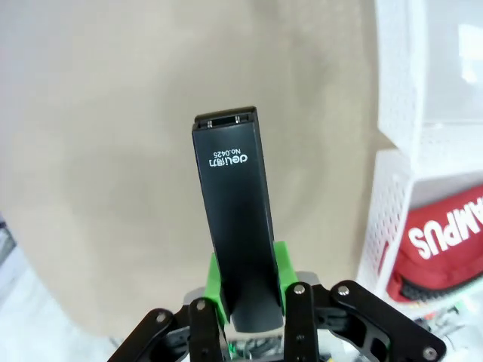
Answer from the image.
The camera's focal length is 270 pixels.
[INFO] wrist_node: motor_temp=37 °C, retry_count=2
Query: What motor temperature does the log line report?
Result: 37 °C
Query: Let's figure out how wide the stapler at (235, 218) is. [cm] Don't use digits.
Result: Three centimetres
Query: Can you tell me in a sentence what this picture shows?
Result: A gripper with green fingertips is holding a black Deli stapler above a plain beige surface, with white containers off to the right.
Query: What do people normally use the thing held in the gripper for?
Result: Fastening sheets of paper together
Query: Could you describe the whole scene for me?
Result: A black gripper with green fingertips holds a dark stapler over a beige surface. On the right are white plastic containers, one of them holding a red item with white lettering. The background is slightly blurry.
